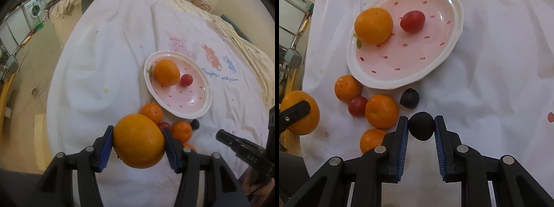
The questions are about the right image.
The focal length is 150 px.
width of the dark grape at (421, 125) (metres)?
Just about 0.02m.

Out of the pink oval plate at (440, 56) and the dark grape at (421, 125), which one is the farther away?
The pink oval plate is further away.

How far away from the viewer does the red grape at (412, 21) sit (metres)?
The camera is 0.21m from the red grape at (412, 21).

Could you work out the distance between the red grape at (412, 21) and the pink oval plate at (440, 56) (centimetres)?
Somewhere around 7cm.

